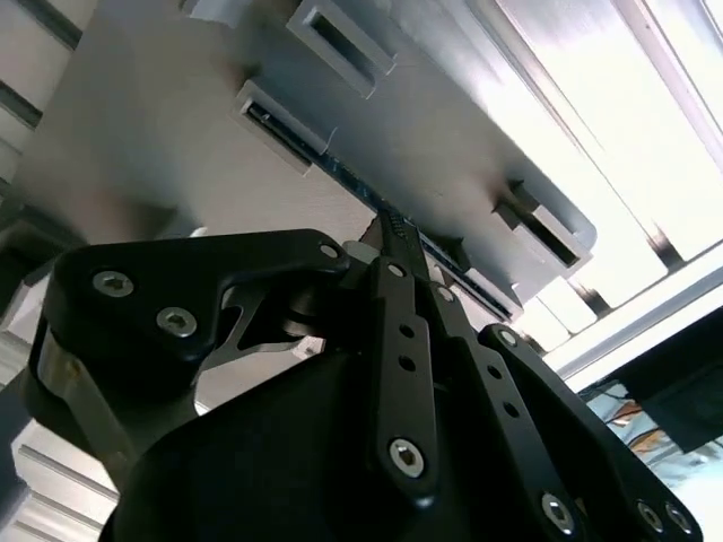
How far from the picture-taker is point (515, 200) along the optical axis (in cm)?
19.4

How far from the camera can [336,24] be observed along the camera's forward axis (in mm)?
143

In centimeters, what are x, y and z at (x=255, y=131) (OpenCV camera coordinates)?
(-3.7, -4.8, 15.9)

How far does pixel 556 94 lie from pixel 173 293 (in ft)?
0.55

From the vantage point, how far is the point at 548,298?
226 mm

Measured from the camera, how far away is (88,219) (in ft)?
0.66

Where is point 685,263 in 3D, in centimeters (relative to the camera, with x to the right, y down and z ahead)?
(15.9, -0.2, 21.6)

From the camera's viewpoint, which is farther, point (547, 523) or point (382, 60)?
point (382, 60)

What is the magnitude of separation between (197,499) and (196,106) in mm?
161

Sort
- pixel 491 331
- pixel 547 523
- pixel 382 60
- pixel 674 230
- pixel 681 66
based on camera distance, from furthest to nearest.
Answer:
1. pixel 674 230
2. pixel 681 66
3. pixel 382 60
4. pixel 491 331
5. pixel 547 523

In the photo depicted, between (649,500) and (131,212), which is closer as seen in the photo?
(649,500)

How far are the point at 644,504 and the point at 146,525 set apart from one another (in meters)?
0.08

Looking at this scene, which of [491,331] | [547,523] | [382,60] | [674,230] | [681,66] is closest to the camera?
[547,523]

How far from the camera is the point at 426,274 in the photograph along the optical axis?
13.3cm

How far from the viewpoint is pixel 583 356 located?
24.4cm

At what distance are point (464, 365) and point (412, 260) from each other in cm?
4.8

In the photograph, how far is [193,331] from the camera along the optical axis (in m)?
0.07

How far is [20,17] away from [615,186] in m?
0.25

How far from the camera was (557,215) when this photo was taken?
7.86 inches

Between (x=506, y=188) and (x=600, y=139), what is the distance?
43 millimetres

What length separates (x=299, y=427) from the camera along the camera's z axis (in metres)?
0.07

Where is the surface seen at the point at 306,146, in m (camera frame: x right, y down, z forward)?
(-0.020, -0.044, 0.164)
